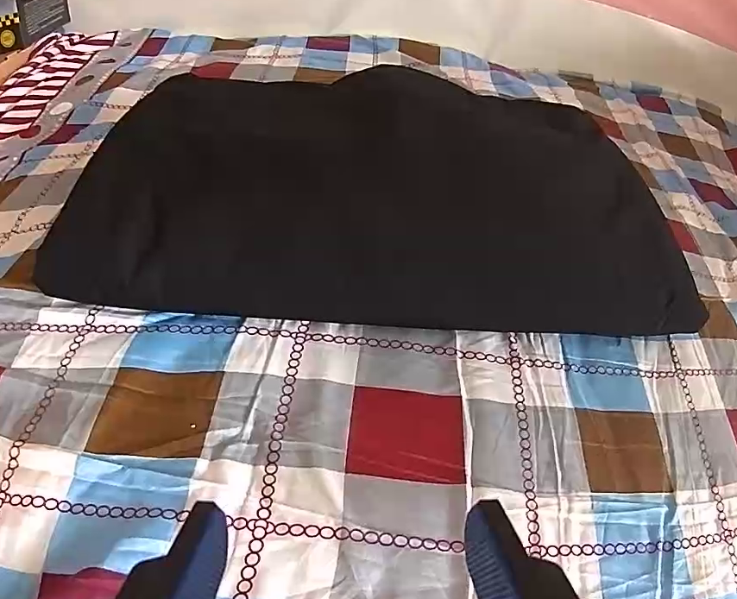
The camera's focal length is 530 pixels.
> Which object has the greater depth, pixel (166, 343) or pixel (614, 110)?
Pixel (614, 110)
> How far would I have to move to get from pixel (79, 355) to pixel (166, 343) in a straight line? Roughly is fine.
63 mm
> How far back from the lens is pixel (588, 85)? Roughly is fine.
867 mm
> Guess how far pixel (79, 355) is from the lens. Roughly is fine.
321 mm
> How far away does pixel (255, 571) sit from the point where this was shot? Roughly is fine.
233 mm
> Which has the lower depth value, pixel (648, 95) or pixel (611, 331)?
Pixel (611, 331)
> How much is the distance from pixel (255, 571) to pixel (648, 95)? Roughly is fine.
1032 mm
